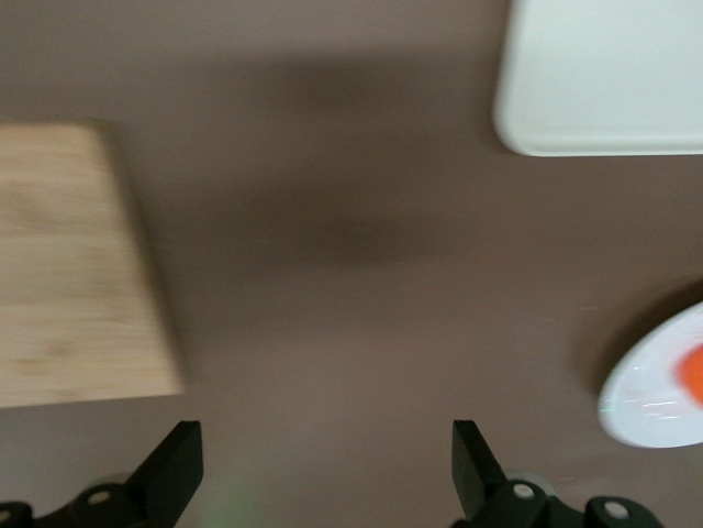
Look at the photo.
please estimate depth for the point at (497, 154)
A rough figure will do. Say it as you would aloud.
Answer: Twelve inches
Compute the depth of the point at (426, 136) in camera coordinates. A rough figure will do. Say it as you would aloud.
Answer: Twelve inches
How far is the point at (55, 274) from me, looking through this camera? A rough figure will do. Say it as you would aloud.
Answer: Twelve inches
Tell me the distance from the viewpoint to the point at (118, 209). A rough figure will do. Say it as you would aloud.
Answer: Eleven inches
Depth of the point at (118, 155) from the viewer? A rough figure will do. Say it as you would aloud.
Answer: Eleven inches
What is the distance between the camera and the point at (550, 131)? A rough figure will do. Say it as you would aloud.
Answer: Twelve inches
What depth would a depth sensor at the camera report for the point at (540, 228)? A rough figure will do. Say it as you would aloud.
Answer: Fourteen inches
